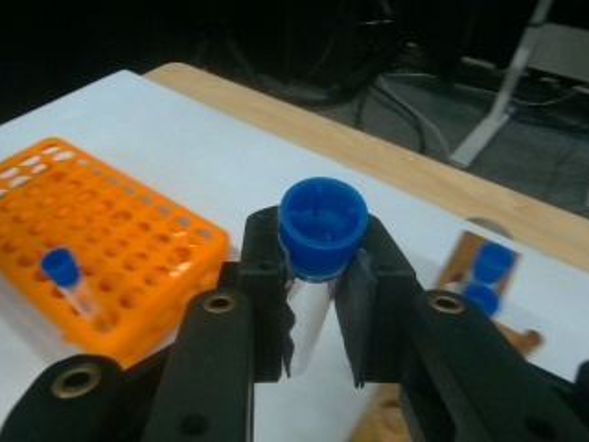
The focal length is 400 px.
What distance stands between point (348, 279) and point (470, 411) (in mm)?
40

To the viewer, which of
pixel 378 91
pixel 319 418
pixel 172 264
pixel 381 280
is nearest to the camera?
pixel 381 280

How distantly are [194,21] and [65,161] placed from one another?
4.401ft

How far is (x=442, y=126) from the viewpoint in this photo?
1.657 m

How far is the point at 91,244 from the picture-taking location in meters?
0.295

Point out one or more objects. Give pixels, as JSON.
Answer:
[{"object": "blue-capped tube", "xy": [323, 225]}]

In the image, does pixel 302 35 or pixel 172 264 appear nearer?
pixel 172 264

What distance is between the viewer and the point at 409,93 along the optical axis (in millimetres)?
1840

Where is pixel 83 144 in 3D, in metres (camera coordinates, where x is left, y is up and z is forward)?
(0.254, 0.092, 0.465)

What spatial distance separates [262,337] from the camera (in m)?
0.077

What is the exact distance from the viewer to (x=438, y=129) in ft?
5.367

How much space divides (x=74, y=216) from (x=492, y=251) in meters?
0.299

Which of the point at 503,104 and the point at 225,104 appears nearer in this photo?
the point at 225,104

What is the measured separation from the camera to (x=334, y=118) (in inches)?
66.44

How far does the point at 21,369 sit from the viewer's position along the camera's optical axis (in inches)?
10.79

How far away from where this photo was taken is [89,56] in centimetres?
115.1

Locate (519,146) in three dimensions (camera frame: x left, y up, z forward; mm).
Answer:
(-845, 281, 1552)

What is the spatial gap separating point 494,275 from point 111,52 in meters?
1.342
